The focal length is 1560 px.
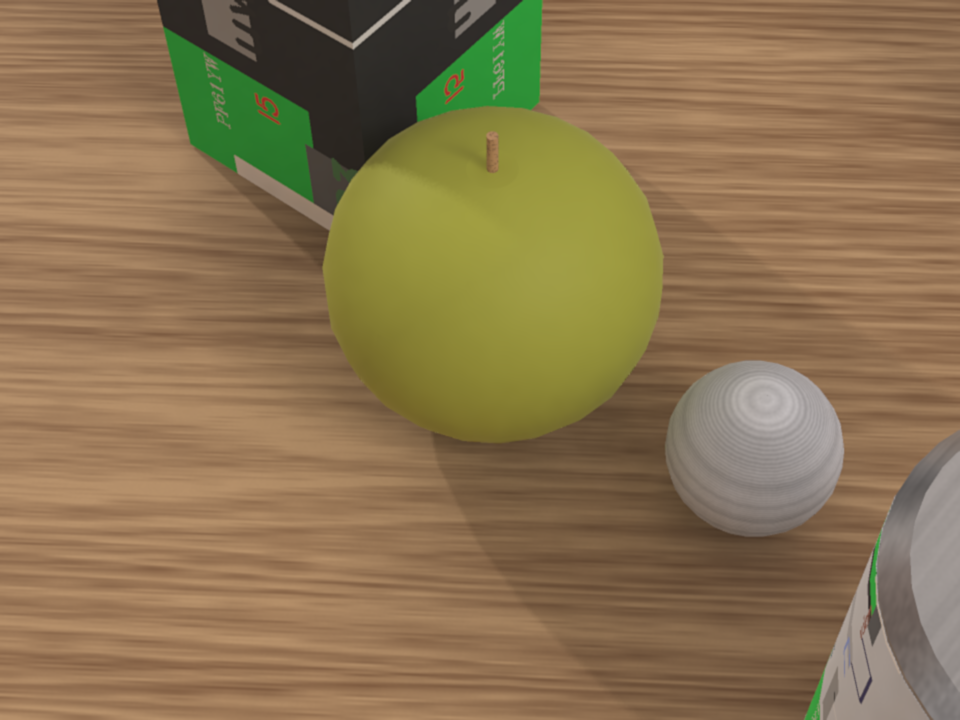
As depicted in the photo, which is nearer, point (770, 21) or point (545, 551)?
point (545, 551)

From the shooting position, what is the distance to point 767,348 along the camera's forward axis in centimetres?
39.3

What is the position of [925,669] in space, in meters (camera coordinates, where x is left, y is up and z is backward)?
(-0.065, -0.045, -0.226)

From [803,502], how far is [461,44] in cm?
14.3

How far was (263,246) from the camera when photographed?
16.32 inches

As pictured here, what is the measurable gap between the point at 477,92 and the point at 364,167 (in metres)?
0.069

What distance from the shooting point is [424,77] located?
0.383 meters

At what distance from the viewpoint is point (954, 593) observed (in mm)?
231

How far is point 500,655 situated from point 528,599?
15 millimetres

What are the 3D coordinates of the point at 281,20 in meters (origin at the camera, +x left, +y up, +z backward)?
(0.046, 0.079, -0.361)

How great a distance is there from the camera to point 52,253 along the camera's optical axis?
0.414 metres

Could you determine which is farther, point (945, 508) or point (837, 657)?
point (837, 657)

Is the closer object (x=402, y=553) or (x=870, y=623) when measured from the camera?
(x=870, y=623)

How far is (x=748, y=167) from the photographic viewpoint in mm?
429

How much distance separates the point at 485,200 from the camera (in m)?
0.328

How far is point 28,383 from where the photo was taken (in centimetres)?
39.0

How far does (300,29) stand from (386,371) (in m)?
0.084
